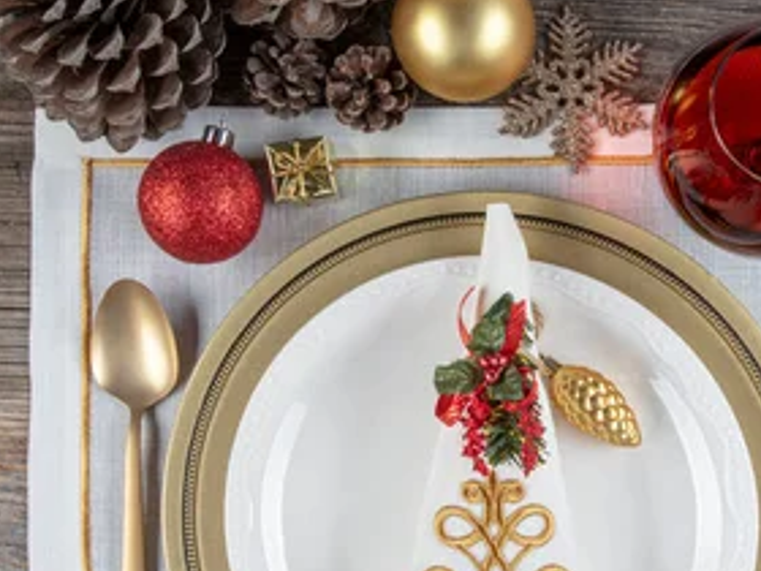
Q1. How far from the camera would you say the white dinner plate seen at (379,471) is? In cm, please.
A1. about 78.8 centimeters

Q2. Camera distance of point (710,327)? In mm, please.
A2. about 774 millimeters

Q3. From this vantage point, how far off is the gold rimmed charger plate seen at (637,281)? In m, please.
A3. about 0.778 meters

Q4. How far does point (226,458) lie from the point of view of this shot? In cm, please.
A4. about 76.9 centimeters

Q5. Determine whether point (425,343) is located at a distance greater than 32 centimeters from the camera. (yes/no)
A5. yes

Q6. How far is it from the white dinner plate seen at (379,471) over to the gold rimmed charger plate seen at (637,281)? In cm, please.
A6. about 16.2 centimeters

